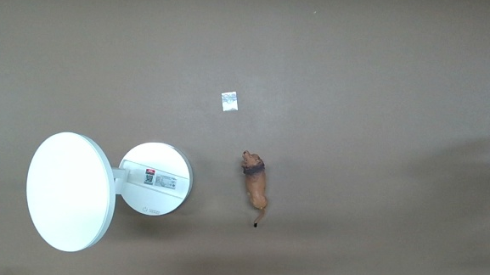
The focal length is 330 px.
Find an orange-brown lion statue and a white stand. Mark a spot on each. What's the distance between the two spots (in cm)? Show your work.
Orange-brown lion statue: at (255, 187), depth ~ 50.1 cm
White stand: at (154, 179), depth ~ 52.8 cm
Gap across the image ~ 15.8 cm
Depth gap = 52.8 - 50.1 = 2.7 cm
Total distance = sqrt(gap across the image**2 + depth gap**2) = sqrt(15.8**2 + 2.7**2) = 16.0 cm
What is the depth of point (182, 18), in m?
0.525
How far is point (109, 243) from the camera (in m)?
0.570
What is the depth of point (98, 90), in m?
0.543
